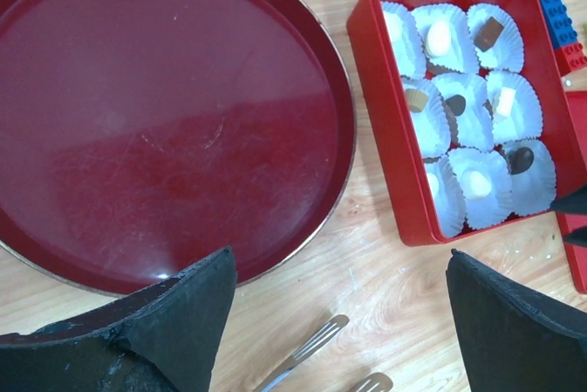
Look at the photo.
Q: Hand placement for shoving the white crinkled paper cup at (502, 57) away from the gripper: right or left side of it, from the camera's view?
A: Left.
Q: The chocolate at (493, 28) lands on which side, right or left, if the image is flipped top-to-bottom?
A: Right.
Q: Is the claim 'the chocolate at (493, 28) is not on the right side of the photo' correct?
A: No.
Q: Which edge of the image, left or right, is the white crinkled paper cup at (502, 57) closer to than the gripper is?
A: Right.
